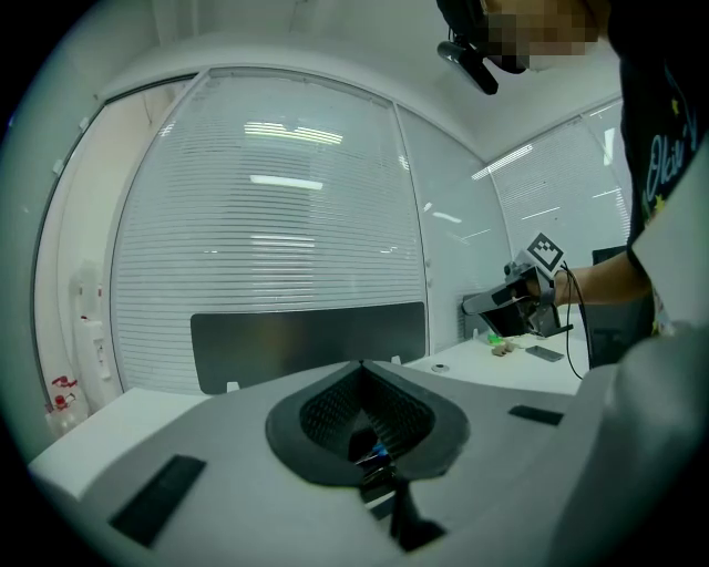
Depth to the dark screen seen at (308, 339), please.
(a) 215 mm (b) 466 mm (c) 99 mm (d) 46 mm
b
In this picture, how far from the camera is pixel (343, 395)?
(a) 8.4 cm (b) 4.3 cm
a
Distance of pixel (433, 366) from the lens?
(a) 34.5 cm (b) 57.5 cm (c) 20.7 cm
b
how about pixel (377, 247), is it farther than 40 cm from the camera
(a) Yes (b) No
a
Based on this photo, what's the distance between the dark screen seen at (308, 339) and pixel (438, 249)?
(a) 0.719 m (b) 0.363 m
a
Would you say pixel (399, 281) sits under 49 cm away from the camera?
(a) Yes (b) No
b
